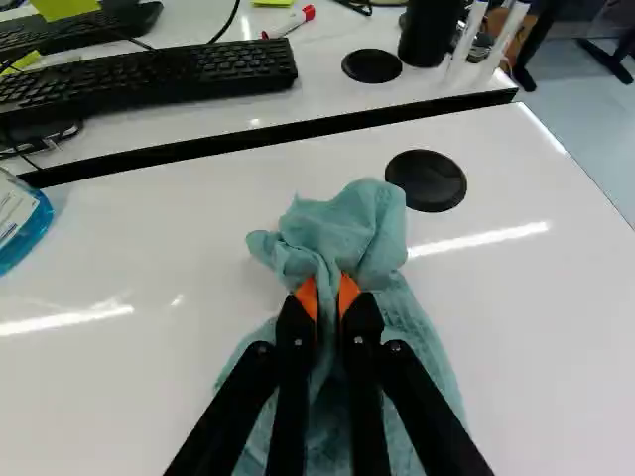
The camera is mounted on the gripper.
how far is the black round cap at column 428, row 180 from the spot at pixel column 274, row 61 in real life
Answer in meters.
Roughly 0.258 meters.
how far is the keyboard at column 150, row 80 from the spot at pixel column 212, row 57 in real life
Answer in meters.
Roughly 0.088 meters.
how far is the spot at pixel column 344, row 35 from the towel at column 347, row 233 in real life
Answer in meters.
Roughly 0.415 meters.
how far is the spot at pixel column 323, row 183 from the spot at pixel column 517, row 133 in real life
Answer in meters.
Roughly 0.259 meters.
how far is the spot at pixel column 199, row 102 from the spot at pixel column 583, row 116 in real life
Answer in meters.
Roughly 2.270 meters.
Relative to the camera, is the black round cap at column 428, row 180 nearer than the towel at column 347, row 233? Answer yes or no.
No.
